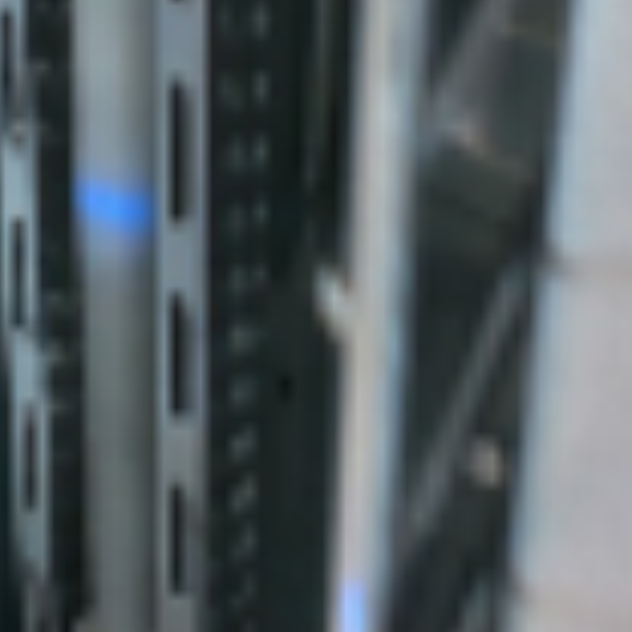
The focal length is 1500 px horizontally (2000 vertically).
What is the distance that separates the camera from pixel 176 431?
0.203 meters

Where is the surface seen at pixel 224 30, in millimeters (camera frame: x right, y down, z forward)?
(-11, -27, 186)

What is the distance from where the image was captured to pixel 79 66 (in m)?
0.194

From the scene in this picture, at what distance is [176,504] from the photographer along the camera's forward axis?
20.7 centimetres

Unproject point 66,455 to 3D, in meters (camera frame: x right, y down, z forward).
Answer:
(-0.037, 0.016, 0.220)

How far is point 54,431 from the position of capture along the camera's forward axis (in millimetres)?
216

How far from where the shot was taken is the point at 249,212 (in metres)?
0.205

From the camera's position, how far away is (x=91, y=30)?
19.0 centimetres

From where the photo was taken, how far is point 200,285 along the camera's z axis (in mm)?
194

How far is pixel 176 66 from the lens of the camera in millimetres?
184

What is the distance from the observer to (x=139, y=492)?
0.218 m

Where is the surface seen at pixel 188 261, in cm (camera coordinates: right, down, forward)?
(-1.6, -0.5, 19.3)
